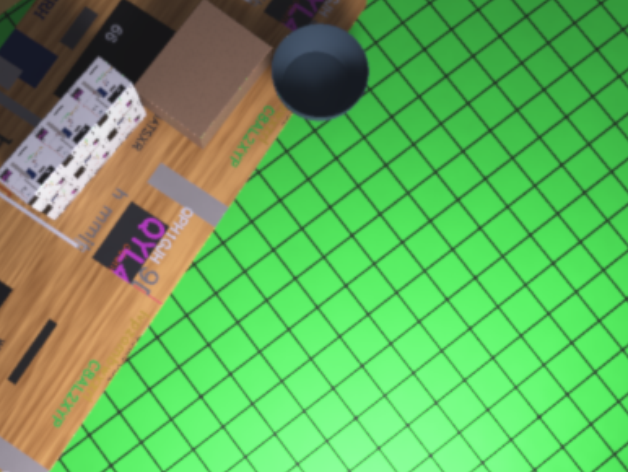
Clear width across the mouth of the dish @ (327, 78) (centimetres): 10.6cm
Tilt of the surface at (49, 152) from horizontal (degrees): 0 deg
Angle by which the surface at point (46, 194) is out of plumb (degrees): 1 deg
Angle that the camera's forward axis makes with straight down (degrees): 10 deg
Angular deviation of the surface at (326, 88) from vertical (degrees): 90 deg
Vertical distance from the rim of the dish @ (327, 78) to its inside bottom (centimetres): 4.2cm
